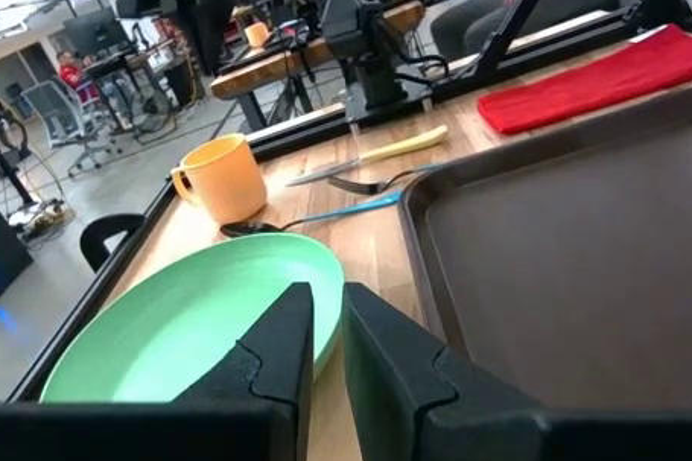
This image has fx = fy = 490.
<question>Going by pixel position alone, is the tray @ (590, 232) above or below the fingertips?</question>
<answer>In the image, the tray @ (590, 232) is above the fingertips.</answer>
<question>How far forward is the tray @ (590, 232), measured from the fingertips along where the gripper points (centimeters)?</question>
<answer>Approximately 24.0 centimeters.</answer>
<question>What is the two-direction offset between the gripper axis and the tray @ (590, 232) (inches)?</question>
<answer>Move the gripper 8.3 inches to the right and 2.9 inches down.</answer>
